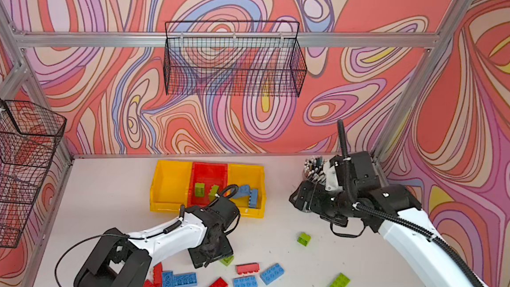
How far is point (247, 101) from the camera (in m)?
1.121
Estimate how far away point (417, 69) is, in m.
1.017
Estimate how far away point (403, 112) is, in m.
1.120
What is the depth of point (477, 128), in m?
0.808
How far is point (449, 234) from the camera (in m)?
0.912
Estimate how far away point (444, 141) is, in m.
0.924
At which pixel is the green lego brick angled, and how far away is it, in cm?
(340, 282), 89.6 cm
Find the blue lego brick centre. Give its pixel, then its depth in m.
(245, 283), 0.899 m
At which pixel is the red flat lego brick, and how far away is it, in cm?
(244, 268), 94.1 cm
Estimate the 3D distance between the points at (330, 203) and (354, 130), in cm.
65.8
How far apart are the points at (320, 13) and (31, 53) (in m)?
0.848
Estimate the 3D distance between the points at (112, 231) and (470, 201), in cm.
88.4
